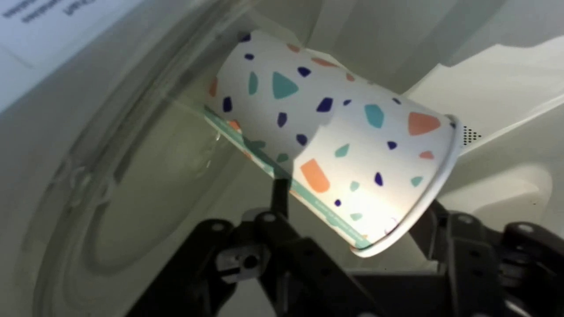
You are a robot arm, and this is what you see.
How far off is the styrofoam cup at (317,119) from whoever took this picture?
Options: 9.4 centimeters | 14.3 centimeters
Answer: 14.3 centimeters
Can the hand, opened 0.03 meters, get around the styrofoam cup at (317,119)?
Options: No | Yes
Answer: No
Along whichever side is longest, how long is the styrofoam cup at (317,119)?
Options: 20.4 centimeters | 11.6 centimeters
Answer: 11.6 centimeters
